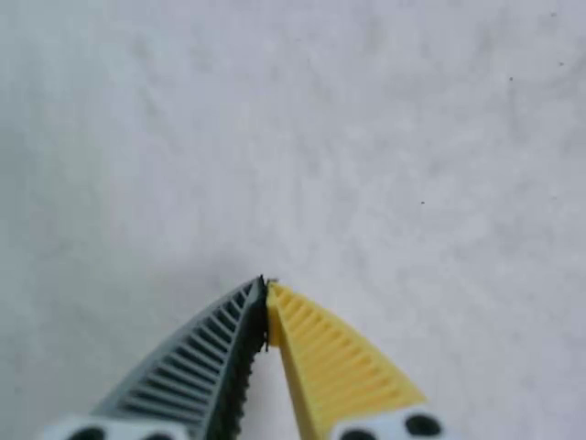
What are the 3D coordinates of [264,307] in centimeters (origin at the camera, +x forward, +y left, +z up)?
(12.3, 0.9, -2.5)

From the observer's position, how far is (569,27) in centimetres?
15.2

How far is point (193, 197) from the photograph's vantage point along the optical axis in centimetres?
15.0

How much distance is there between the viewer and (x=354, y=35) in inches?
6.20

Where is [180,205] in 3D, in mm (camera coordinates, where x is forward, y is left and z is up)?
(149, 41, 6)

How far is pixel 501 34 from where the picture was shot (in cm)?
15.3

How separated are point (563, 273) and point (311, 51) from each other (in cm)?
11.8

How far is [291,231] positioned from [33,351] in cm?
9.9

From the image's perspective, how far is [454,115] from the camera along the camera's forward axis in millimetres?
149

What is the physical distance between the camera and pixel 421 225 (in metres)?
0.143

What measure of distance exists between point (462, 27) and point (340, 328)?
0.399ft

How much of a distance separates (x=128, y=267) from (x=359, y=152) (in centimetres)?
9.2

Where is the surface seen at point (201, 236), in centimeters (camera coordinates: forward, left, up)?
(14.7, 3.3, -0.5)

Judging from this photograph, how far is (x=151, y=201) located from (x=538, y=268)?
0.136 m

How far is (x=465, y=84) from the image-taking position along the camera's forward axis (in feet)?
0.493

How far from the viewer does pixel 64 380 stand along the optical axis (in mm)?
141

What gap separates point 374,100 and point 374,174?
2.8cm

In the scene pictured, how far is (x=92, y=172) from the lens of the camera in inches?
6.05
